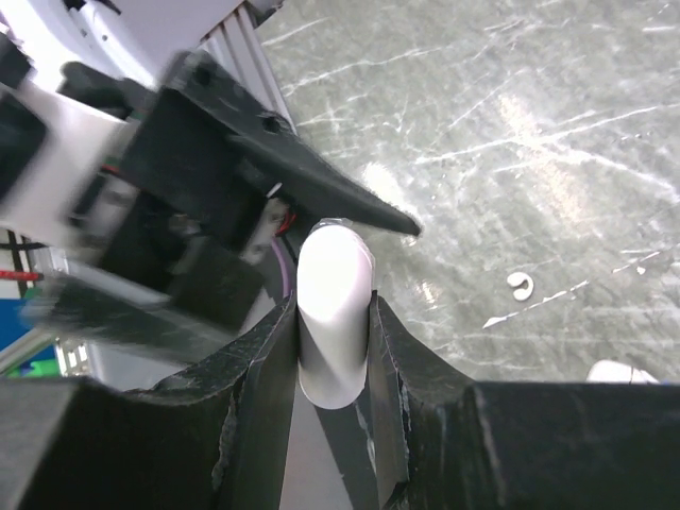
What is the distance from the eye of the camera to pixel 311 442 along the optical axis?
503 millimetres

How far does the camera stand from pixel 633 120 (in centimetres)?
39.2

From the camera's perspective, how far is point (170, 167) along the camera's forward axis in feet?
0.586

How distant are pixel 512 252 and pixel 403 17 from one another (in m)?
0.312

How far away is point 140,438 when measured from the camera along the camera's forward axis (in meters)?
0.042

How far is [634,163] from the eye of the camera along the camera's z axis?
0.389 m

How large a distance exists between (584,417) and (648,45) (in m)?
0.495

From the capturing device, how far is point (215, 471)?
61mm

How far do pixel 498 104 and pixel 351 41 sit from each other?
21.1 cm

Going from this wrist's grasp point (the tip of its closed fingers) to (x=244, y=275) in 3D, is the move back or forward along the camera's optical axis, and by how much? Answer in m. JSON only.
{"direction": "forward", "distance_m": 0.068}

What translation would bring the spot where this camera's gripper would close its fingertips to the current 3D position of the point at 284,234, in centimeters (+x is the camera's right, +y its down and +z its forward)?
(-7.6, -4.2, 38.5)

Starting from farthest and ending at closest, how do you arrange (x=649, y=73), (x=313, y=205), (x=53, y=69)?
(x=649, y=73)
(x=53, y=69)
(x=313, y=205)

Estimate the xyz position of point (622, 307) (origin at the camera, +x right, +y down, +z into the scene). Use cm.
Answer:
(25.4, 5.1, 38.3)

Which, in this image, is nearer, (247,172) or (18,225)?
(18,225)

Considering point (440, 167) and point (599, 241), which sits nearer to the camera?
point (599, 241)

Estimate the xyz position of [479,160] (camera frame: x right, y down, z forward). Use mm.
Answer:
(142, -99, 450)

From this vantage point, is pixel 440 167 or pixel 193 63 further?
pixel 440 167

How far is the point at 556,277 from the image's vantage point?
409mm

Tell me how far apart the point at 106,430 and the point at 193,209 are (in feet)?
0.542

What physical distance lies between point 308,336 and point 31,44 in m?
0.342

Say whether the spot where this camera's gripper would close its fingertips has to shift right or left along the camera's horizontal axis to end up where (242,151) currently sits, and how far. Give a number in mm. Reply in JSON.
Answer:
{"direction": "left", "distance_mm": 43}

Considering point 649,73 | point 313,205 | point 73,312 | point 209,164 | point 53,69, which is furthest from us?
point 649,73

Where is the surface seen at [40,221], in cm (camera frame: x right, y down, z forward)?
(-12.3, -1.2, 16.5)

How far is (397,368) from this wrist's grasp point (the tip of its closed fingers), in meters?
0.068

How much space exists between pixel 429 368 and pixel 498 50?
0.466 metres

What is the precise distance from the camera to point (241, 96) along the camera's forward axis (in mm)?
180

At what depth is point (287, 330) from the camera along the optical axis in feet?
0.378
